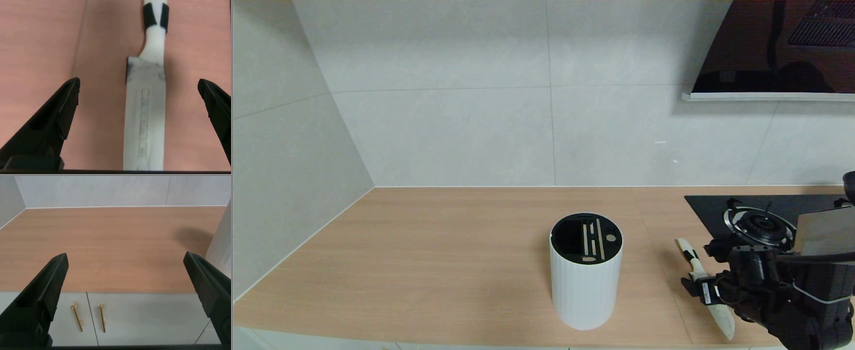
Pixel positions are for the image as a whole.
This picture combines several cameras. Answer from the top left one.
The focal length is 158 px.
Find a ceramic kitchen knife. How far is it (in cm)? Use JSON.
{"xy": [143, 116], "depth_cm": 15.7}
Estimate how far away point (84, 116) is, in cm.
16.7
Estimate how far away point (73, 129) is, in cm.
16.2
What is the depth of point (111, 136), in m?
0.163
